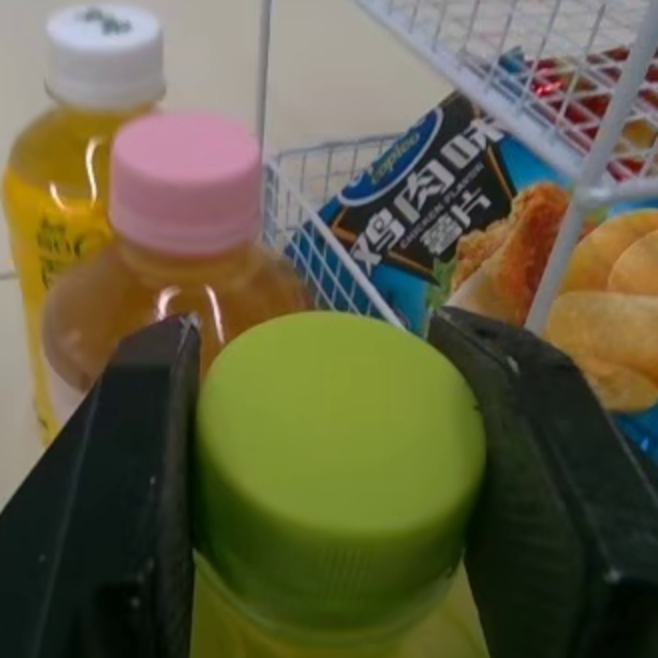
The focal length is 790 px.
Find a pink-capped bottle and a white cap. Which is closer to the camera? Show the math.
Pink-capped bottle: pixel (187, 185), depth ~ 14.3 cm
White cap: pixel (107, 45), depth ~ 18.9 cm
Depths: 14.3 < 18.9
Closer: pink-capped bottle
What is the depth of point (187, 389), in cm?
8.2
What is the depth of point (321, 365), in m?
0.087
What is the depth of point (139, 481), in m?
0.064
